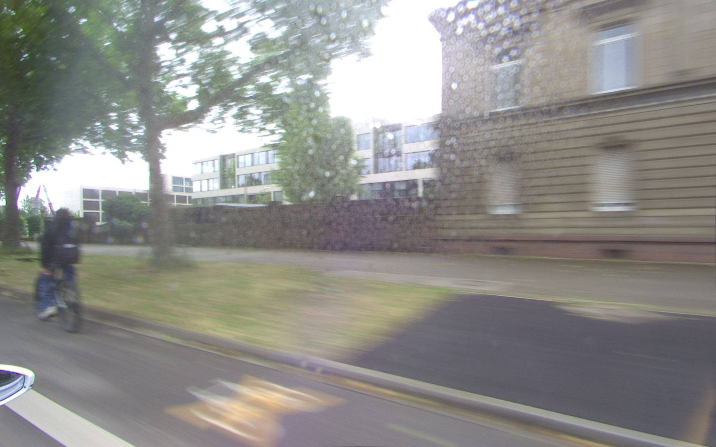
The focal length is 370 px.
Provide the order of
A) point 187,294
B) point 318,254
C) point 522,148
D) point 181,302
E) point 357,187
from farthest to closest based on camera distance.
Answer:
point 357,187, point 318,254, point 522,148, point 187,294, point 181,302

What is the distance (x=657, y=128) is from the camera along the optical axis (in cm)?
1151

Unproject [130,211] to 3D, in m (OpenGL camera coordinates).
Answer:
(-19.07, 1.50, -30.66)

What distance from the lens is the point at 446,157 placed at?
49.5 ft

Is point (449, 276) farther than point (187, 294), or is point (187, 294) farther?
point (449, 276)

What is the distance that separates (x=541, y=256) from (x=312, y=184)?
74.4 ft

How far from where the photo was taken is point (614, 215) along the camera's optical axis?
12.1 metres

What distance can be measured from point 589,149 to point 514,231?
3587mm

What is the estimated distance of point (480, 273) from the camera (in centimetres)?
1010

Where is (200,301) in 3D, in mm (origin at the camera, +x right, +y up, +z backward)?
(-2965, -1282, -6890)

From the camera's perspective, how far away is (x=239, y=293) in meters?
7.62

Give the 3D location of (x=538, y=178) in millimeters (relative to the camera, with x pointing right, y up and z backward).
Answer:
(6574, 1805, -13364)

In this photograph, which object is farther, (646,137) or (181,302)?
(646,137)

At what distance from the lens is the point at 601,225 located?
12288 millimetres

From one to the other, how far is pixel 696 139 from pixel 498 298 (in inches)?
365

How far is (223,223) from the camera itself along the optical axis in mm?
23056

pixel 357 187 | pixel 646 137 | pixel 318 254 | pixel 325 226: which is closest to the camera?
pixel 646 137

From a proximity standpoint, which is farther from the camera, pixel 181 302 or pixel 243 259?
pixel 243 259

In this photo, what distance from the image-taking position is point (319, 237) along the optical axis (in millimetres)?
18891

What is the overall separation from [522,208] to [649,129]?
14.3 feet

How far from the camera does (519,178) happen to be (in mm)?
13821

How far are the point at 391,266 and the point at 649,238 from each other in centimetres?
819

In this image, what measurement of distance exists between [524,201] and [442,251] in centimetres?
369
